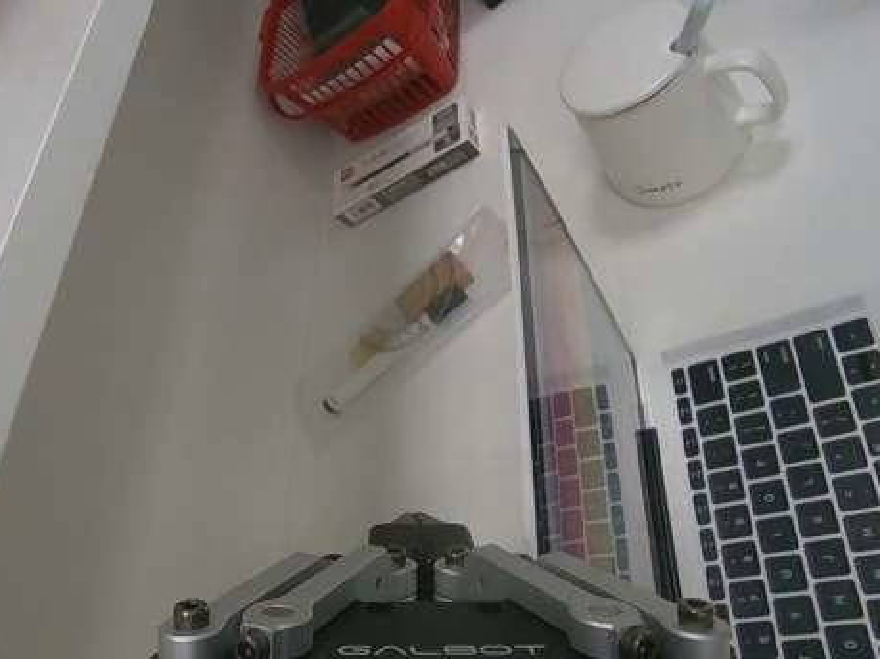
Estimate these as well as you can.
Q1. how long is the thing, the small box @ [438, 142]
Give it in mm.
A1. 151

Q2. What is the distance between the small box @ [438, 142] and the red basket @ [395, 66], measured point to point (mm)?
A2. 83

